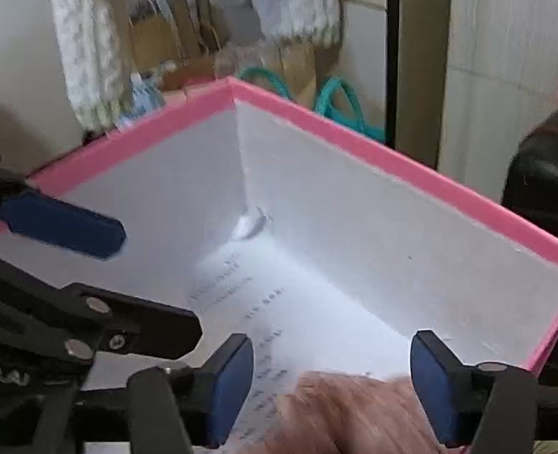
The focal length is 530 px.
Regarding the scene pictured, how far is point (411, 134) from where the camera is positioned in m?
1.155

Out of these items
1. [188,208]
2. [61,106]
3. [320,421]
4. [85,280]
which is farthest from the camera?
[61,106]

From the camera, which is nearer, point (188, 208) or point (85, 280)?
point (85, 280)

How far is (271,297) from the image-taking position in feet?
0.990

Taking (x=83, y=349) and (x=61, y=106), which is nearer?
(x=83, y=349)

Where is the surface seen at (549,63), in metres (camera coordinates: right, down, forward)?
(0.416, -0.256, 0.724)

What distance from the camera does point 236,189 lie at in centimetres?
31.9

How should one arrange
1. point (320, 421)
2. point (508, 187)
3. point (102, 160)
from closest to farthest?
1. point (320, 421)
2. point (102, 160)
3. point (508, 187)

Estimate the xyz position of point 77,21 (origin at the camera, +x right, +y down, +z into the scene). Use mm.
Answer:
(-344, -341, 803)

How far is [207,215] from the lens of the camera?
0.313 meters

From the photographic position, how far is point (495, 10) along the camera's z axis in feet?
2.424

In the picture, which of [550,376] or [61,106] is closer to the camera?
[550,376]

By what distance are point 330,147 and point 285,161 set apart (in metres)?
0.039

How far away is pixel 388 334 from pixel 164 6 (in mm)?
1266

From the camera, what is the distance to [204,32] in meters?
1.423

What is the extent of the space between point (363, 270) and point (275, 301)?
5.8 centimetres

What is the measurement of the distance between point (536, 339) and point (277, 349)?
0.440ft

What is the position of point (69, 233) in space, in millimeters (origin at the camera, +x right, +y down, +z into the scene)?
(-87, 3, 209)

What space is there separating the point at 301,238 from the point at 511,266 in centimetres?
13.6

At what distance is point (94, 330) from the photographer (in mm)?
135

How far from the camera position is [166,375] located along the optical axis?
0.327 feet

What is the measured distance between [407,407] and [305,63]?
940 millimetres

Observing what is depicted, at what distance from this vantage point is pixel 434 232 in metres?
0.217
